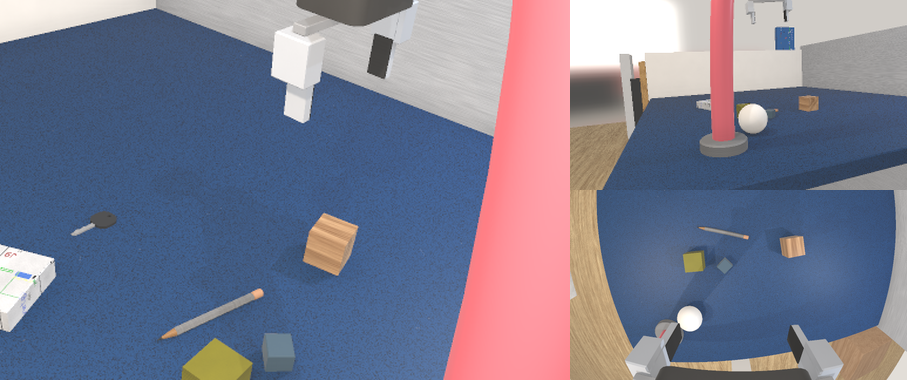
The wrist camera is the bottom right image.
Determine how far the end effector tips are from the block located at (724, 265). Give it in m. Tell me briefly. The block located at (724, 265) sits 0.25m from the gripper's fingertips.
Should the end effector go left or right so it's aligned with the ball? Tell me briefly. The ball lies to the gripper's left.
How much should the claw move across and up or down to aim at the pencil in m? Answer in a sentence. For a straight-on approach to the pencil, shift the end effector 0.03m to the left and 0.08m up.
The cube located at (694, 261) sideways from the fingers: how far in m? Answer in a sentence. To line the gripper up with the cube located at (694, 261), it needs to move 0.09m to the left.
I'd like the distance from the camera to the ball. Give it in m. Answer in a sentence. From the viewpoint of this photo, the ball is 0.36m away.
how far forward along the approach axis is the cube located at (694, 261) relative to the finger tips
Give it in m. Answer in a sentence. The axial distance from the jaws to the cube located at (694, 261) is 0.23m.
